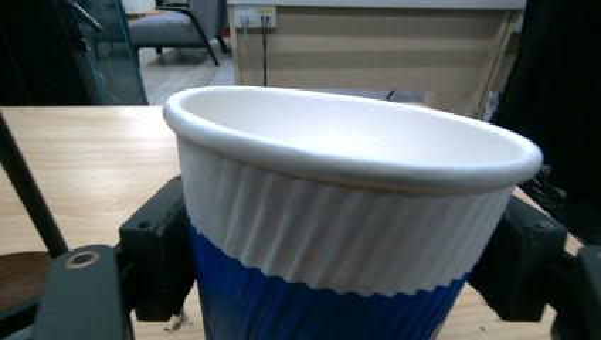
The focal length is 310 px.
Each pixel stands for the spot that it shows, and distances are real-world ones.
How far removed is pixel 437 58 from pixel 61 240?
1.566 metres

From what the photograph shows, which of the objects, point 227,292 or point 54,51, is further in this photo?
point 54,51

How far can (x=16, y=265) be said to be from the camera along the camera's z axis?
0.499 feet

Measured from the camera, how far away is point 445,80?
1464 millimetres

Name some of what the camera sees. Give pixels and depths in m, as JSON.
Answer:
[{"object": "paper cup", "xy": [347, 213], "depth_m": 0.047}]

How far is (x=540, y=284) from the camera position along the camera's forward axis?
67mm

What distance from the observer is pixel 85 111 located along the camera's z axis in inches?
13.82

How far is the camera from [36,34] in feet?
3.529

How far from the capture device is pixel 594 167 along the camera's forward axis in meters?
0.990

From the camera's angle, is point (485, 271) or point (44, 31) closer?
point (485, 271)

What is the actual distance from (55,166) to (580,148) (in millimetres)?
1379

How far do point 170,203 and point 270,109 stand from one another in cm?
4.4

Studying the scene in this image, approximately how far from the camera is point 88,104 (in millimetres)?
1297

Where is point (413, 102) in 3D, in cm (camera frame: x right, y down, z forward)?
(83.1, -49.0, 225.0)

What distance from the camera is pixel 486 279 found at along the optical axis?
0.248 ft

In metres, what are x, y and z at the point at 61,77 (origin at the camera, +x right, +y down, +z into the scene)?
(-0.923, -0.359, 1.186)

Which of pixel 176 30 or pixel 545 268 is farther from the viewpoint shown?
pixel 176 30

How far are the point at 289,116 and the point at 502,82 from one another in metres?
1.716
